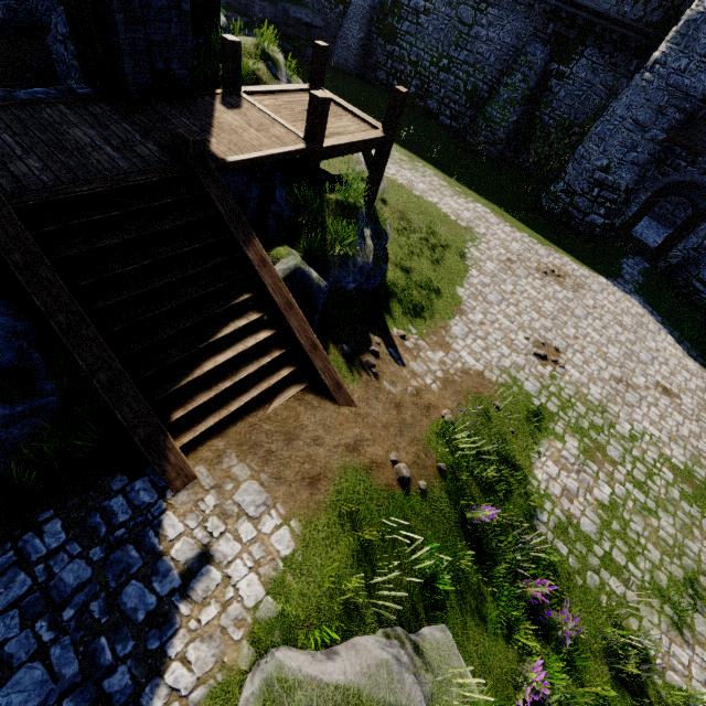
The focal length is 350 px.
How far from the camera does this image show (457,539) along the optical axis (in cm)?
699

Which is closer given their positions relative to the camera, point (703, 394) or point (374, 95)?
point (703, 394)

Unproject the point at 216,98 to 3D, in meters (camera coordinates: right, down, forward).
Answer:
(-3.22, -6.01, 8.34)

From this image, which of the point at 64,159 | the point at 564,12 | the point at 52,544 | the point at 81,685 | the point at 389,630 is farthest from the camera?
the point at 564,12

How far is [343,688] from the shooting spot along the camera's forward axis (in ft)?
12.9

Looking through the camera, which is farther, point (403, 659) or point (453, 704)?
point (403, 659)

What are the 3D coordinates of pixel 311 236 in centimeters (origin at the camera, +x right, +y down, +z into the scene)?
(-92, -260, 788)

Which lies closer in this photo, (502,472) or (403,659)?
(403,659)

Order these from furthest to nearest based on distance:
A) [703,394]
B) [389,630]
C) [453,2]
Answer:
[453,2] → [703,394] → [389,630]

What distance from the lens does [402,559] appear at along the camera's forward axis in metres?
5.90

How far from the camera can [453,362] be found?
35.0 ft

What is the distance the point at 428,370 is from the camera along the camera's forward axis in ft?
32.7

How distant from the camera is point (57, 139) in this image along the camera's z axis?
5.86 m

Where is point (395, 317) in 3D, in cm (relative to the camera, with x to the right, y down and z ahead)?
(133, -112, 1105)

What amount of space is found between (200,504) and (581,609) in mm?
7930

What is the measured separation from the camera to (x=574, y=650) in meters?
6.79

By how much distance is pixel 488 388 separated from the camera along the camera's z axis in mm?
10375

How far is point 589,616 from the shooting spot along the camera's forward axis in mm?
7273

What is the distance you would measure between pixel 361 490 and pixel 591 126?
25603mm

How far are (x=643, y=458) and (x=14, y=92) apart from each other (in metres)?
17.0

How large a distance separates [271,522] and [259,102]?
32.6 ft

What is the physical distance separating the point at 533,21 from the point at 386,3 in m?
10.6

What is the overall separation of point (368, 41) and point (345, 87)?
17.1 ft
